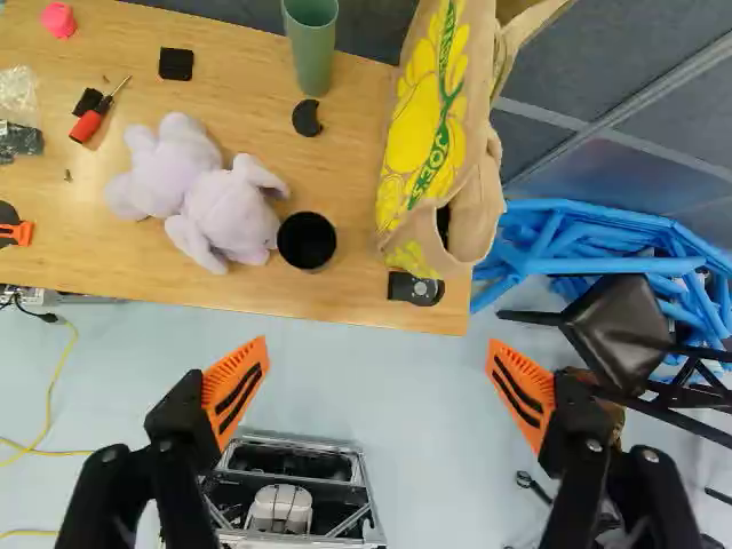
[request] If this photo were printed on thin paper and viewed from the printed side, on which side would the black square be: left or right?
[reply] Left.
[request] From the viewpoint of someone looking back toward the camera, is the black square left of the black cup?
[reply] No.
[request] If this photo were flipped upside down, would the green tumbler appear above the black cup?
[reply] No.
[request] In OpenGL-style texture coordinates with v = 0 at the bottom of the image, which has the smaller v, the black cup or the black square?
[reply] The black cup.
